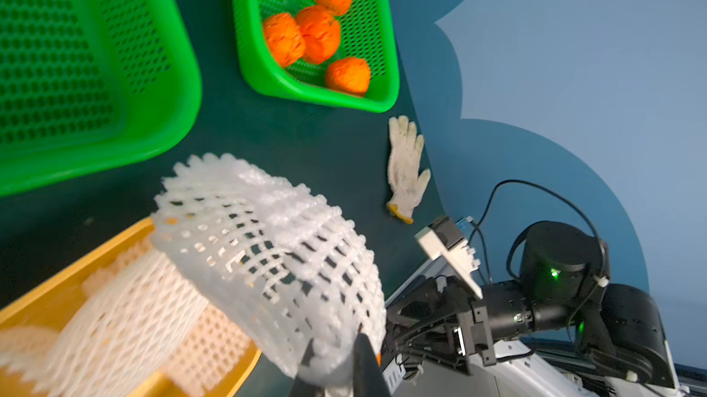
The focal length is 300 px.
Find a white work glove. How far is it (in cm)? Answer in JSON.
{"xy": [409, 185], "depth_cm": 60.4}
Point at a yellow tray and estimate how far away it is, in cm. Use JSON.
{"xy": [48, 306], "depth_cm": 21.7}
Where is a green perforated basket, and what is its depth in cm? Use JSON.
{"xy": [60, 86], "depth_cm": 26.0}
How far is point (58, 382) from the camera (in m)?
0.178
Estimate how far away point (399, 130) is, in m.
0.614
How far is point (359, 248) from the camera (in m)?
0.108
